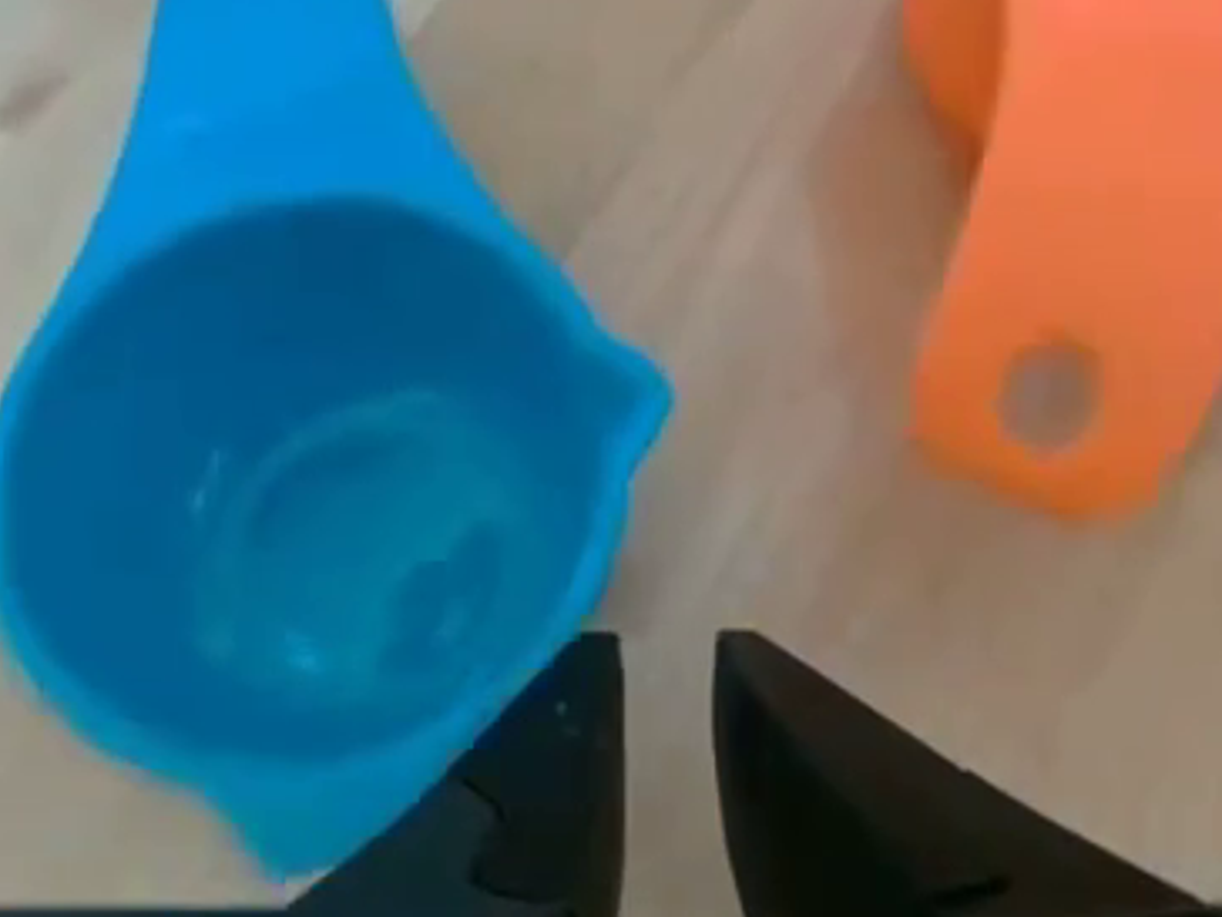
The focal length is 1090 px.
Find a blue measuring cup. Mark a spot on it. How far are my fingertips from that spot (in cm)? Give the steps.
Where the fingertips would meet: at (663, 695), depth ≈ 11.0 cm
Blue measuring cup: at (327, 428), depth ≈ 15.9 cm
Forward = object depth − fingertip depth = 15.9 − 11.0 = 4.9 cm
Right of the fingertips ≈ -4.4 cm
Down from the fingertips ≈ -3.0 cm
Distance = √(forward² + right² + down²) = √(4.9² + (-4.4)² + (-3.0)²) = 7.2 cm
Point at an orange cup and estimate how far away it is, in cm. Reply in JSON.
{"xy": [1176, 41], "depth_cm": 12.3}
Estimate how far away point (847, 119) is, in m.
0.18
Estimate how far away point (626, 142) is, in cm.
18.2
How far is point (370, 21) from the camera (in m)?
0.15
